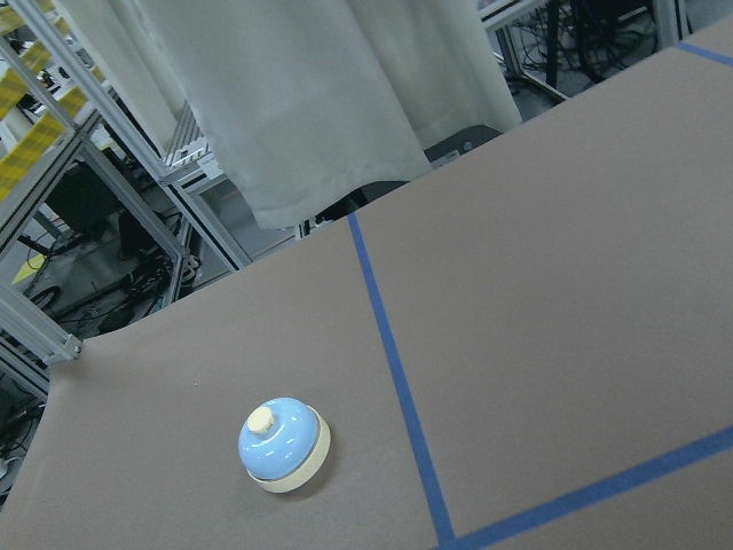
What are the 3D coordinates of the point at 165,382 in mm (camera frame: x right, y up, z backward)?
(-212, -111, -561)

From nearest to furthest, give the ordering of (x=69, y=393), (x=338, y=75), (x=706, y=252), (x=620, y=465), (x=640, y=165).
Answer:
(x=620, y=465) < (x=706, y=252) < (x=640, y=165) < (x=69, y=393) < (x=338, y=75)

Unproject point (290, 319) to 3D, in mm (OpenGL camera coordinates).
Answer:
(-79, -43, -549)

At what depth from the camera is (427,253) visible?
0.530 meters

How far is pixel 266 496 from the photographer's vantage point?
1.255 feet

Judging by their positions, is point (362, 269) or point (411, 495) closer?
point (411, 495)

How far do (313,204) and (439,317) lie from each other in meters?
0.410

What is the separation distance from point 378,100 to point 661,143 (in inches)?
14.46

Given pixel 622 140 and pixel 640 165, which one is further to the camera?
pixel 622 140

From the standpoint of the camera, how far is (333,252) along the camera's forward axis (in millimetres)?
609

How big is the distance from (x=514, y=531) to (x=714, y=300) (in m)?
0.201

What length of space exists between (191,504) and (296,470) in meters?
0.109

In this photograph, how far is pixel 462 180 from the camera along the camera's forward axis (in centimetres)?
61.1

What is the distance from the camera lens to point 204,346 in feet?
1.902

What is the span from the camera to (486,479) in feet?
1.055

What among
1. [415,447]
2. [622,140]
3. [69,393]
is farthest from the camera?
[69,393]

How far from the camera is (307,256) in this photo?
2.076 feet

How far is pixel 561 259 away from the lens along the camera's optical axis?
443 mm

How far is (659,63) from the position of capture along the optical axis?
1.995ft

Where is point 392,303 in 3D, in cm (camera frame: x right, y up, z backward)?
(2.4, -2.4, -49.6)

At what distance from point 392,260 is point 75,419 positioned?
38.6cm

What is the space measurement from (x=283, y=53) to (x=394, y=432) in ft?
1.779

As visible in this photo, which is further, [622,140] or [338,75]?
[338,75]
